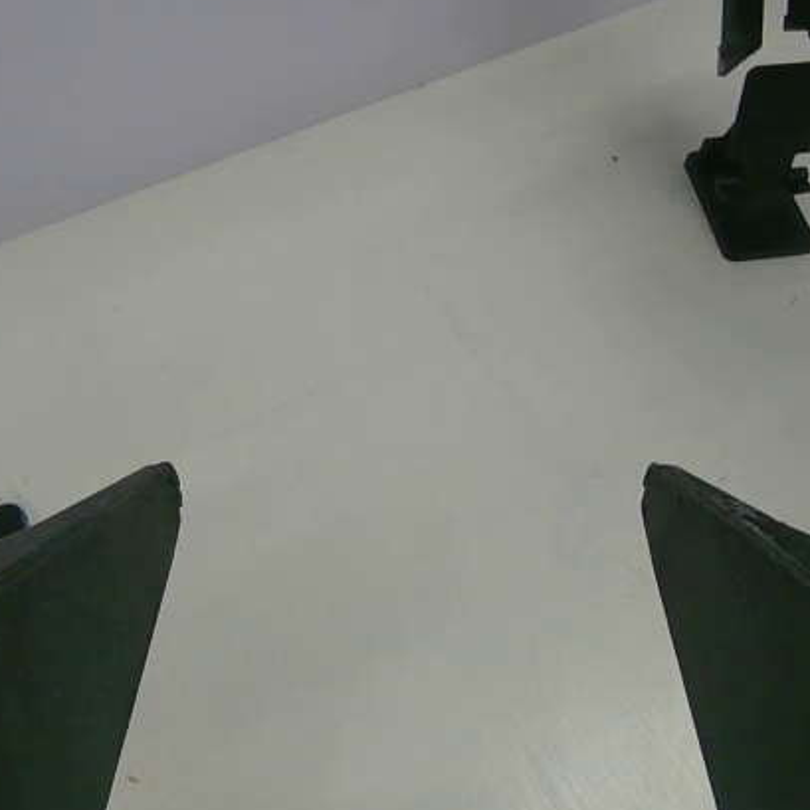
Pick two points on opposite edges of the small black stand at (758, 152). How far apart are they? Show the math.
True size ~ 13.4 cm
Opposite edges: (740, 259), (773, 66)
Size in pixels = sqrt((773 - 740)**2 + (259 - 66)**2) = 196 px
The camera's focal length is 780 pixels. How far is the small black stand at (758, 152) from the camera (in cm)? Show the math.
Distance from the camera = focal length * true size / size in pixels = 780 * 13.4 / 196 = 53.3 cm
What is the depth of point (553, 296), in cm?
56.9
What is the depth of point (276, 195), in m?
0.632
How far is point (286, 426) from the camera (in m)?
0.522
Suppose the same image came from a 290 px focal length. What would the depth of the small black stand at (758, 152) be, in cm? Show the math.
Distance from the camera = focal length * true size / size in pixels = 290 * 13.4 / 196 = 19.8 cm
